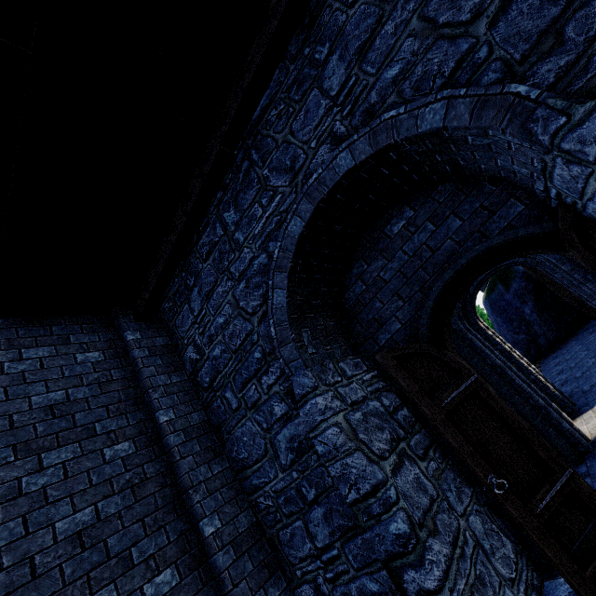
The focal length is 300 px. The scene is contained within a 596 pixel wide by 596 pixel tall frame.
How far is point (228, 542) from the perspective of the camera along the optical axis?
3547 mm

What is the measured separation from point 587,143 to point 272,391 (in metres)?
3.58

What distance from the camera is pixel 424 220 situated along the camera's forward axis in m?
3.88

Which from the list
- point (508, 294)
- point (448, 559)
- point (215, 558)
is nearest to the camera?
point (448, 559)

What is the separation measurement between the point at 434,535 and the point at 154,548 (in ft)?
9.64

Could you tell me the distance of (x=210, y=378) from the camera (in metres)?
4.57

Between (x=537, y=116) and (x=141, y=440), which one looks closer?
(x=537, y=116)

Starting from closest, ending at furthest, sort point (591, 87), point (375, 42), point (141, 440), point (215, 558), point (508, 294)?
point (591, 87)
point (375, 42)
point (215, 558)
point (141, 440)
point (508, 294)

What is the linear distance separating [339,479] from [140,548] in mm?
2332

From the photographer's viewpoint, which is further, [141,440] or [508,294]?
[508,294]

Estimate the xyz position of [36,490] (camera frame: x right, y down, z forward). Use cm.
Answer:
(-271, 200, 310)

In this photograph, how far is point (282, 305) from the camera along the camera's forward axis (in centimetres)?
357

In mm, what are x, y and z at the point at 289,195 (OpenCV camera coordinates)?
(-108, -1250, 3621)

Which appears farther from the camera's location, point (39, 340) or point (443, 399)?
point (39, 340)

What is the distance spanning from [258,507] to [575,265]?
19.1 feet

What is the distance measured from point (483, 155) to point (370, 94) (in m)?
1.25

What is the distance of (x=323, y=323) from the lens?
160 inches

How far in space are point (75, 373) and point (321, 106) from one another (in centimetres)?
472

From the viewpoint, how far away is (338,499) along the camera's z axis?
3168 millimetres

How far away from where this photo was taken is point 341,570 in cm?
314

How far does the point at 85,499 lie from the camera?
3256mm

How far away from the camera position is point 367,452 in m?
2.94

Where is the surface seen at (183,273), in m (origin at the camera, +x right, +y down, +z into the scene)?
(-1.93, -0.42, 5.05)
